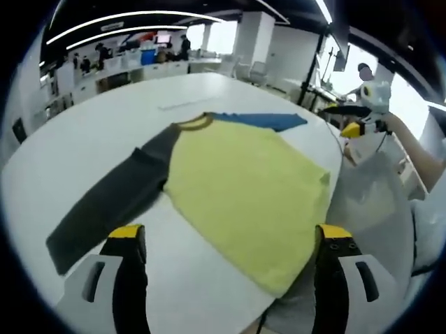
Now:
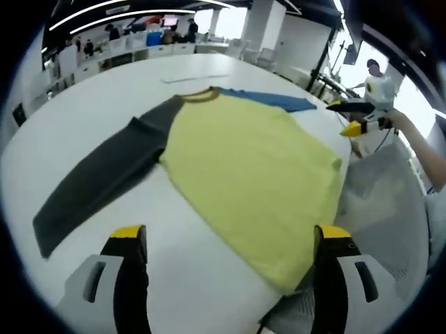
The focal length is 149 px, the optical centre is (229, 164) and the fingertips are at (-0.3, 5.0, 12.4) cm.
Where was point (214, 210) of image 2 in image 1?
[213, 231]
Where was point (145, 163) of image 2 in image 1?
[151, 193]
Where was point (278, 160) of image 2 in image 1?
[268, 181]
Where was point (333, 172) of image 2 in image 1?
[321, 187]
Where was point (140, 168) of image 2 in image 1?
[146, 197]
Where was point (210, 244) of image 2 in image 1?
[210, 260]
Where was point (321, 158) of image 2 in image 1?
[309, 175]
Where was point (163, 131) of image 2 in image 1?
[163, 160]
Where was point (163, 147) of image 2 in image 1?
[166, 177]
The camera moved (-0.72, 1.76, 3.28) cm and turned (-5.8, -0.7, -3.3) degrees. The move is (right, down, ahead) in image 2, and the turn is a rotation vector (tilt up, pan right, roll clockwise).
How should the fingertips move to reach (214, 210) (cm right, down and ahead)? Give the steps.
In image 1: (213, 231)
Lens distortion: small
Corrected for the turn = (213, 231) rotated by (5.8, 0.7, 3.3) degrees = (212, 213)
Disparity in y = 213 - 210 = 3 px, too small to triangulate
Estimated depth ≈ 17.2 cm
Right of the camera ≈ -1.8 cm
Down from the camera ≈ 5.6 cm
Offset = (right, down, depth) - fingertips = (-1.8, 5.6, 17.2) - (-0.3, 5.0, 12.4) = (-1.5, 0.6, 4.8) cm
Between the fingers? no
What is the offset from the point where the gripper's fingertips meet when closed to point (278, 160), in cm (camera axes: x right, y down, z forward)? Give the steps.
In image 1: (268, 181)
Lens distortion: small
Corrected for the turn = (268, 181) rotated by (5.8, 0.7, 3.3) degrees = (269, 168)
Disparity in x = 269 - 278 = -9 px, too small to triangulate
Estimated depth ≈ 25.4 cm
Right of the camera ≈ 8.8 cm
Down from the camera ≈ -0.7 cm
Offset = (right, down, depth) - fingertips = (8.8, -0.7, 25.4) - (-0.3, 5.0, 12.4) = (9.1, -5.7, 13.0) cm
Between the fingers? no
